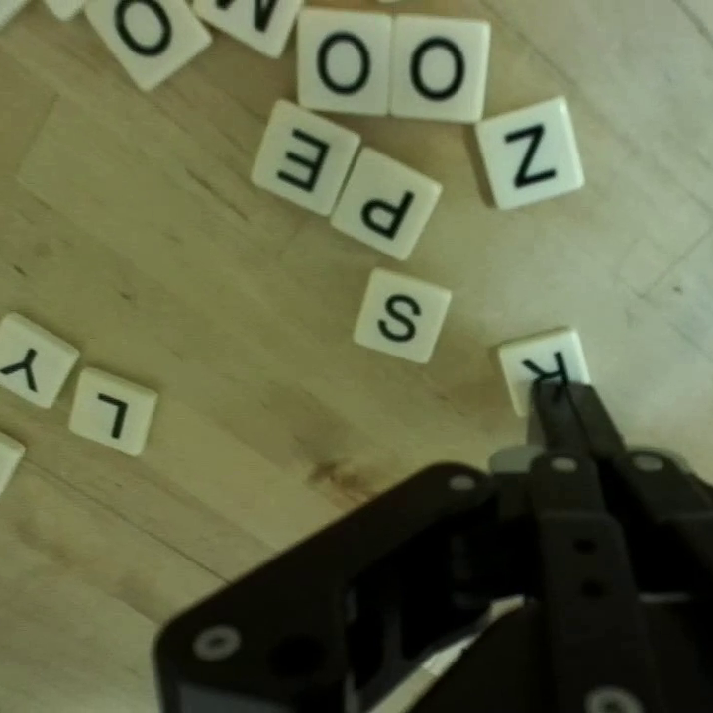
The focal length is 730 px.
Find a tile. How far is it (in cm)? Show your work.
Pixel: (526, 137)
Opposite edges: (485, 166), (575, 142)
Apparent size = sqrt((575 - 485)^2 + (166 - 142)^2) = 93 px
Actual size ≈ 1.9 cm
Distance = focal length * actual size / apparent size = 730 * 1.9 / 93 = 14.9 cm
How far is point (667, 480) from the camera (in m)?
0.12
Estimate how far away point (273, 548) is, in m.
0.20
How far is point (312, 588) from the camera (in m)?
0.09
